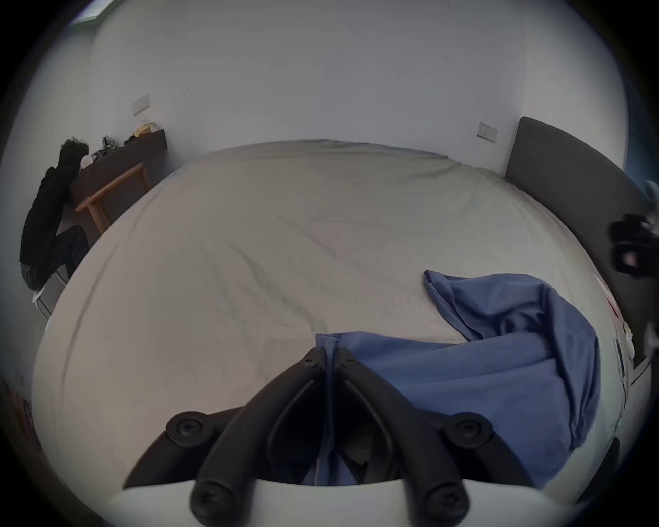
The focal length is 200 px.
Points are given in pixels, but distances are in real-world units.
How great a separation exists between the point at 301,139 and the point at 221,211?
775 millimetres

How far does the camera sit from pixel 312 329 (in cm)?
19.8

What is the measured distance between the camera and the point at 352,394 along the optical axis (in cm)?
6.8

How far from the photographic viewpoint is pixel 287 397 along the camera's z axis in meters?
0.061

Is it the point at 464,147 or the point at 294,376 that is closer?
the point at 294,376

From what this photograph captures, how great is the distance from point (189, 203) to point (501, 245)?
759mm

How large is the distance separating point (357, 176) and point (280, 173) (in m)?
0.223

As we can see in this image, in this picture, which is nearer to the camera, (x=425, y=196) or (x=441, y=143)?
(x=425, y=196)

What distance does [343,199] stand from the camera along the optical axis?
40.1 centimetres

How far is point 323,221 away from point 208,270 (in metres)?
0.207

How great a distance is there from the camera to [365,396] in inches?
2.43

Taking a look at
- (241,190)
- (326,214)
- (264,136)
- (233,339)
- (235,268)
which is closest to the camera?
(233,339)

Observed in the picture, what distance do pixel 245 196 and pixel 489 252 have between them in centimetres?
54.2

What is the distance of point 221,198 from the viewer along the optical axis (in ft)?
1.353

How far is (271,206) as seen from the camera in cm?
37.8

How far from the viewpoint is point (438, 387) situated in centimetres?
14.0

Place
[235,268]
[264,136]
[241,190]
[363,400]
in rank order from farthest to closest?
[264,136] → [241,190] → [235,268] → [363,400]

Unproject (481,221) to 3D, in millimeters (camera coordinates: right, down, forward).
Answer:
(381, -108, 386)

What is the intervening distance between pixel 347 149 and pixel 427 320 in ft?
2.604

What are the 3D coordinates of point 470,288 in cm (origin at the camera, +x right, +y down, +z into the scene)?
(18.3, 3.1, 21.2)

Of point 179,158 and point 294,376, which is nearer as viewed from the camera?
point 294,376

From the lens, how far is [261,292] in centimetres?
23.0

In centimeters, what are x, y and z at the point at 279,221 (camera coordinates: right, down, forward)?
(-9.1, -7.7, 33.7)
